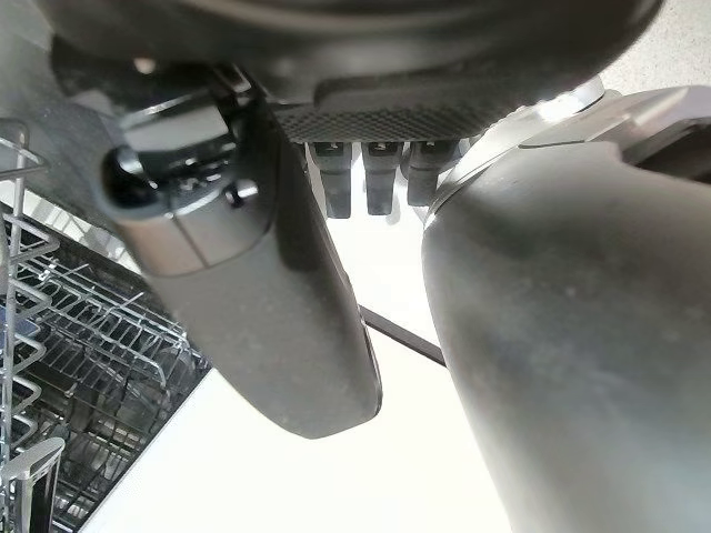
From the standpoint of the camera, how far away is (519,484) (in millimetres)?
66

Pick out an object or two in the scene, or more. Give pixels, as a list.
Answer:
- wire rack [77,332]

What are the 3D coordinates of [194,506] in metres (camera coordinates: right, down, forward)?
(-0.170, 0.241, 0.359)

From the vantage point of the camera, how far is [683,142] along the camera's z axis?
8.7 cm

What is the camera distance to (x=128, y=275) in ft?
1.884

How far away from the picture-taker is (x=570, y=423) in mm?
64

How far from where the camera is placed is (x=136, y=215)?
0.157 feet

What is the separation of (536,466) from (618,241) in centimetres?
5.2

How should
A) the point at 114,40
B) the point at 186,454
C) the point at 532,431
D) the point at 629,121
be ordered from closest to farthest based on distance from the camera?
1. the point at 114,40
2. the point at 532,431
3. the point at 629,121
4. the point at 186,454

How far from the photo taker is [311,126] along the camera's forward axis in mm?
72

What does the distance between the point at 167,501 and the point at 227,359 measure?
1.295ft

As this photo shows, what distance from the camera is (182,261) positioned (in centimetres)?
5.2

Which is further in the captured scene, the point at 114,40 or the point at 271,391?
the point at 271,391

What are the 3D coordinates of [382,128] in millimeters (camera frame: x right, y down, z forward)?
(6, -34, 75)

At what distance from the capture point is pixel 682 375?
5.4cm

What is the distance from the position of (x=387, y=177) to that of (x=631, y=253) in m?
0.093

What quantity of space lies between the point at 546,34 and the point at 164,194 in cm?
5.8

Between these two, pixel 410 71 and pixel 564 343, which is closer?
pixel 410 71
